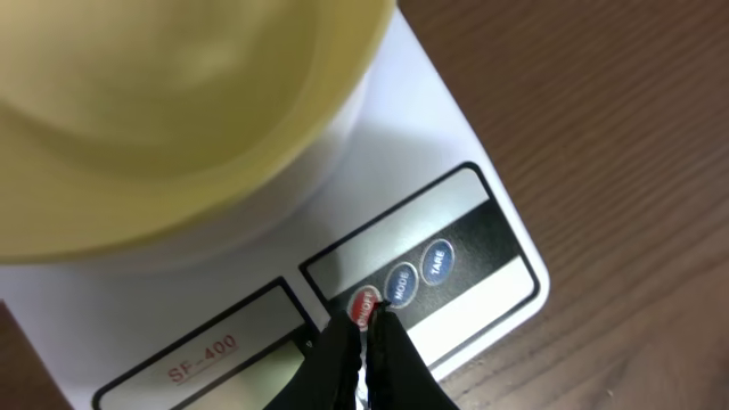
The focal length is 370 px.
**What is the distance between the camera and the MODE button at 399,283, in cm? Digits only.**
12.3

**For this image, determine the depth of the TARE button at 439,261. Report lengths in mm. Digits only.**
125

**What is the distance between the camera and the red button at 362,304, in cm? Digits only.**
12.1

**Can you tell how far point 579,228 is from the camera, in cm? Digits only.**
15.1

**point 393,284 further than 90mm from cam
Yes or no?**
yes

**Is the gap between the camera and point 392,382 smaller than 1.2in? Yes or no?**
no

